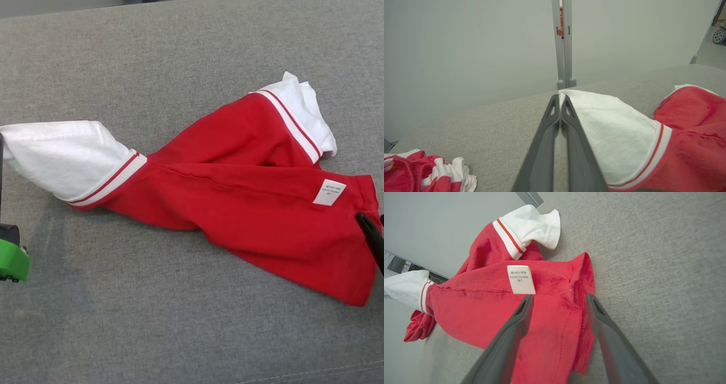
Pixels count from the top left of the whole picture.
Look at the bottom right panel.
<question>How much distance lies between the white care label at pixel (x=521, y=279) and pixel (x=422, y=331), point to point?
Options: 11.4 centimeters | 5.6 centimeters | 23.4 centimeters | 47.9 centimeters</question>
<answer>47.9 centimeters</answer>
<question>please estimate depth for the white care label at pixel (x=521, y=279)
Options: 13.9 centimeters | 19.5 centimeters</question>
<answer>13.9 centimeters</answer>
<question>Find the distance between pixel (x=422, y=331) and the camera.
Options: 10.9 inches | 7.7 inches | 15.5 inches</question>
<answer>15.5 inches</answer>
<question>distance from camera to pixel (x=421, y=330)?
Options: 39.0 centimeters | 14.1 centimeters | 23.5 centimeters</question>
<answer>39.0 centimeters</answer>
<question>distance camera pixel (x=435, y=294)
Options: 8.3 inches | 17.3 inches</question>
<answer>8.3 inches</answer>
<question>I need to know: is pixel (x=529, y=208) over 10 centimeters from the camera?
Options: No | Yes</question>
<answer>Yes</answer>
